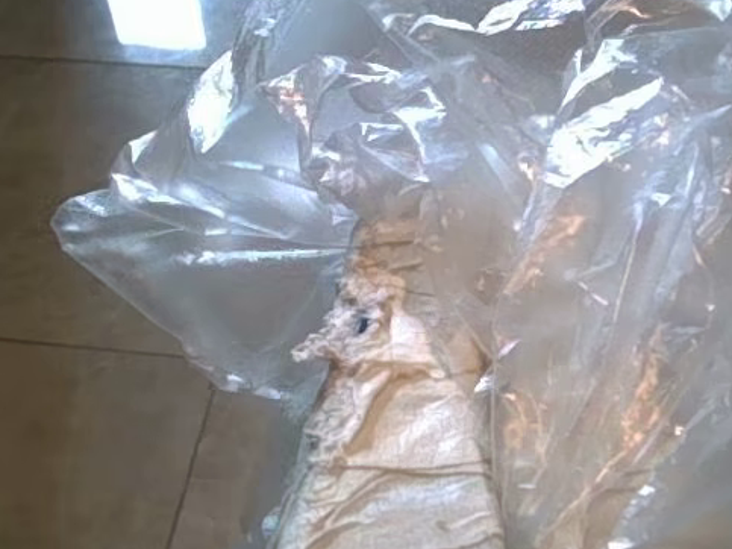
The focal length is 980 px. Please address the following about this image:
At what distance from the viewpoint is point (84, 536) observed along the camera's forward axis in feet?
2.703

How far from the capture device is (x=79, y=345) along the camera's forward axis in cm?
94.8

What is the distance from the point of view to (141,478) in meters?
0.854

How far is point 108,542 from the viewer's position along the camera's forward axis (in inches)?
32.23

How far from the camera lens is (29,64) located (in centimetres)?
122.1

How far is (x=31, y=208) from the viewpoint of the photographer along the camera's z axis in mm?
1062

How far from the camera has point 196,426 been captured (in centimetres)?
88.2

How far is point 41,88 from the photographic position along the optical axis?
119.0 cm
